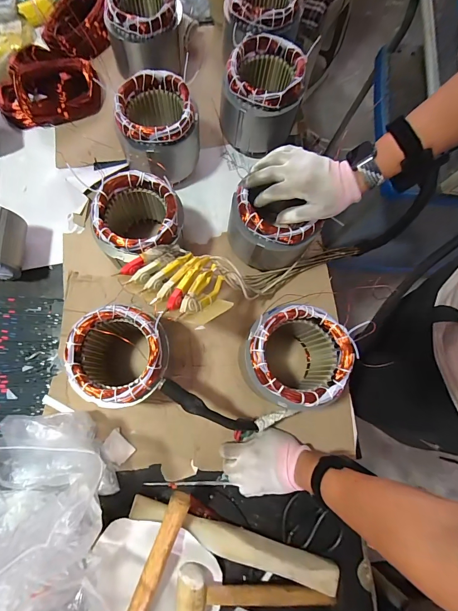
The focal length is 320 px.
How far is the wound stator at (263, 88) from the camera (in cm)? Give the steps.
Opposite edges: (274, 35), (247, 156)
Physical size ≈ 25.1 cm
Size in pixels = √((274 - 247)² + (156 - 35)²) = 124 px
Distance from the camera = focal length · physical size / size in pixels = 320 · 25.1 / 124 = 64.8 cm
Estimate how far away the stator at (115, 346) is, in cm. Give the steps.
Opposite edges: (63, 356), (168, 356)
Physical size ≈ 17.5 cm
Size in pixels = 168 - 63 = 105 px
Distance from the camera = focal length · physical size / size in pixels = 320 · 17.5 / 105 = 53.3 cm
